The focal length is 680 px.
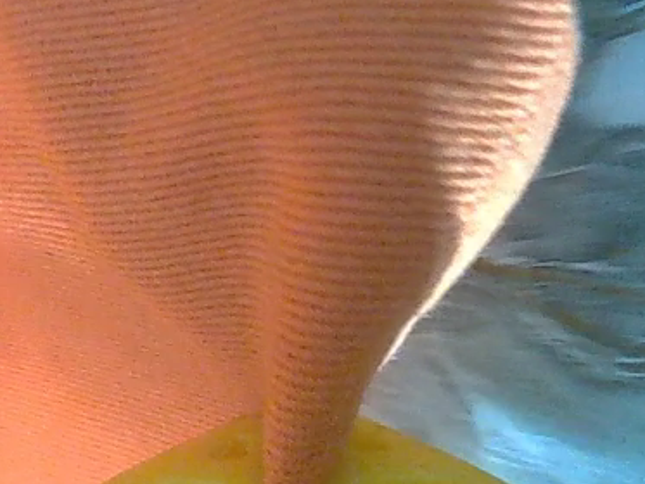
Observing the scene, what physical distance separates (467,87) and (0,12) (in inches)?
2.47

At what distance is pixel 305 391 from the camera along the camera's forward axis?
76mm

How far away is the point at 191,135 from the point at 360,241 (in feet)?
0.083

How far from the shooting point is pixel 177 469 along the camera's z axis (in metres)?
0.076

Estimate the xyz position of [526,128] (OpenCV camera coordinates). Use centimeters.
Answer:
(2.1, -1.2, 7.1)

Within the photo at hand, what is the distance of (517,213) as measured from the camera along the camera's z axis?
100mm

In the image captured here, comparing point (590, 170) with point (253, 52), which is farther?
point (590, 170)

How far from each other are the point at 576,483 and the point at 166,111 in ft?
0.269

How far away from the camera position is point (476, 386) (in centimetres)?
10.9

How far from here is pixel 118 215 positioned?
0.087m

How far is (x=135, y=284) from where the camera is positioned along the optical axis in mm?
93

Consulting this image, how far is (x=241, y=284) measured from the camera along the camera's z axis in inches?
3.32

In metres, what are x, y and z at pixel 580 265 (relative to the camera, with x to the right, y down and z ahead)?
(0.037, 0.003, 0.098)

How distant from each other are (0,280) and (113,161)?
41 mm

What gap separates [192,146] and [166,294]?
0.073 feet

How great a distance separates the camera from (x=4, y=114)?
9.2 cm

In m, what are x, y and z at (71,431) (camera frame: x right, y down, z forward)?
(-0.043, 0.032, 0.115)

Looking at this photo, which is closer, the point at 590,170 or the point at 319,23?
the point at 319,23

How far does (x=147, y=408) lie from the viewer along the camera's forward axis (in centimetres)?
10.7

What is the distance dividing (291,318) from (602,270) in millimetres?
49
